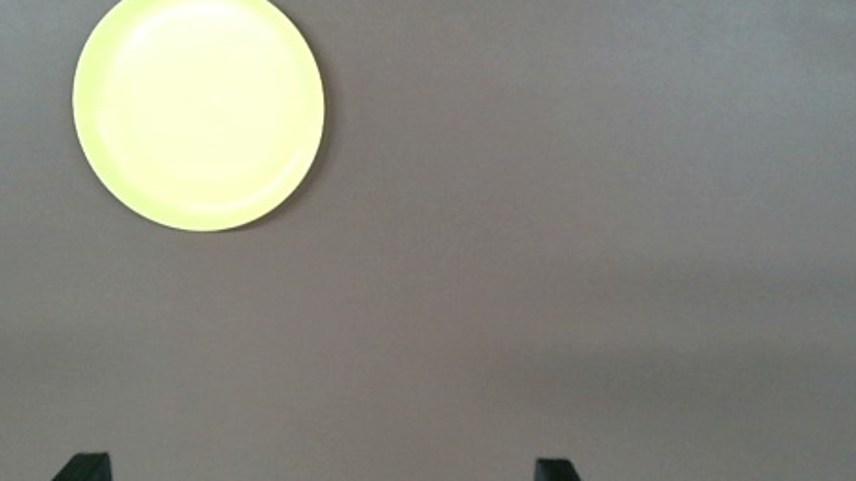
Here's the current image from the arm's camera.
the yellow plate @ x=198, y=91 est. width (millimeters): 186
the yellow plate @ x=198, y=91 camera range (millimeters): 535
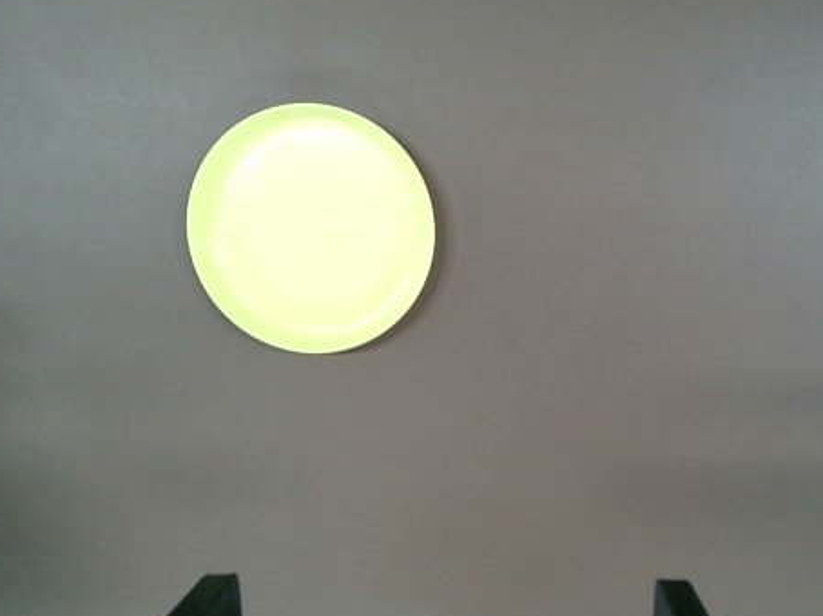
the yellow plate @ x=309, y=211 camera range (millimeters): 530
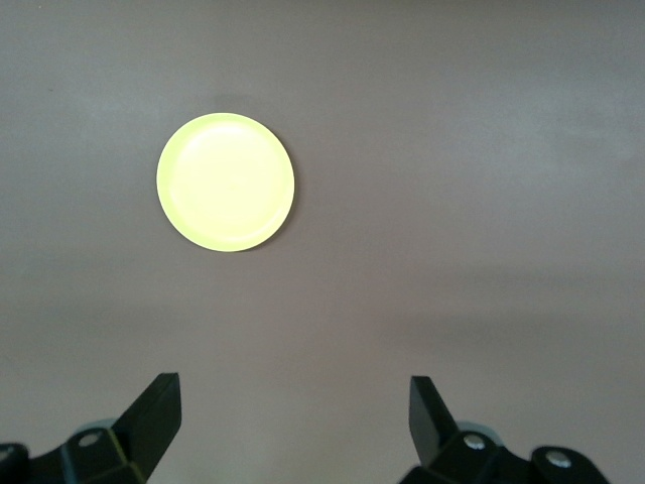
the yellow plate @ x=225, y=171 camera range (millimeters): 532
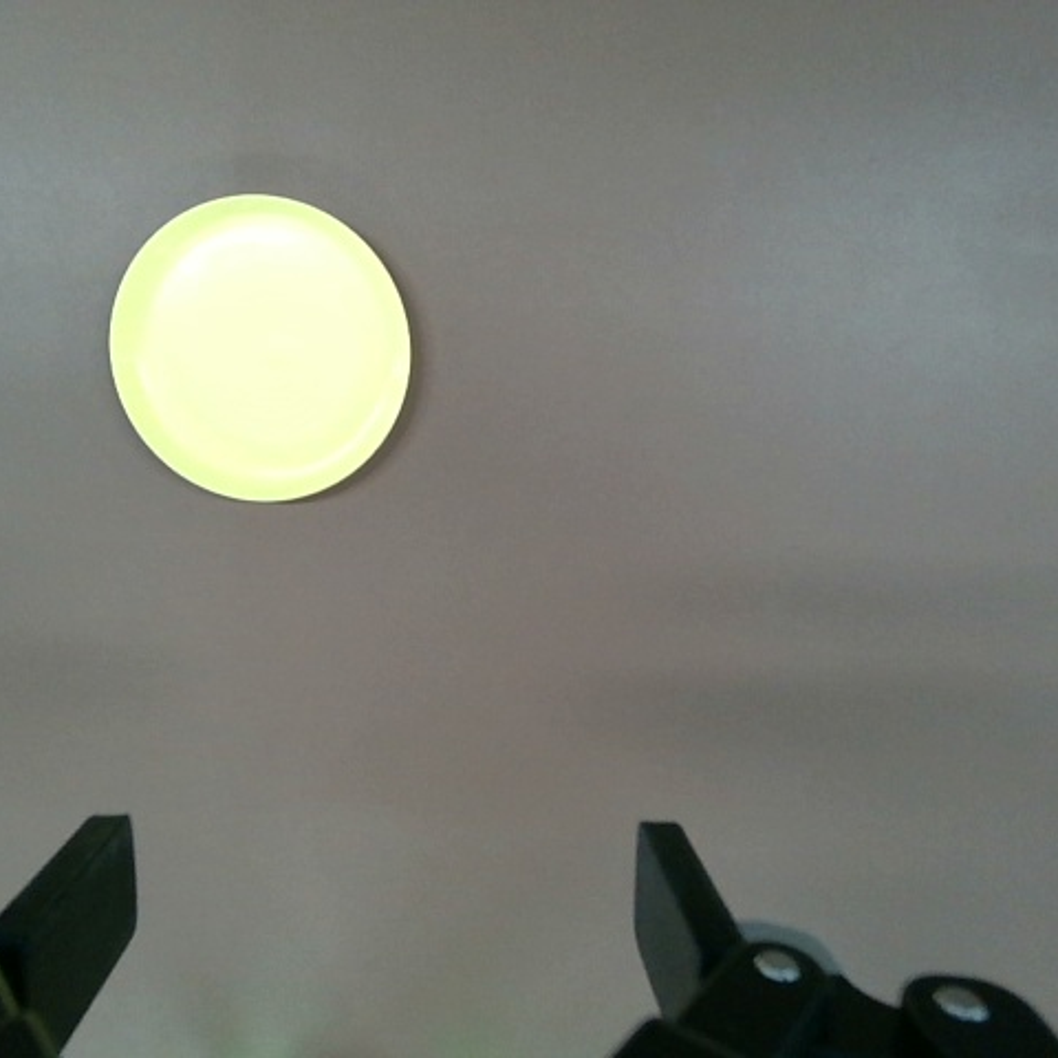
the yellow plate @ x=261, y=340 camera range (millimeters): 532
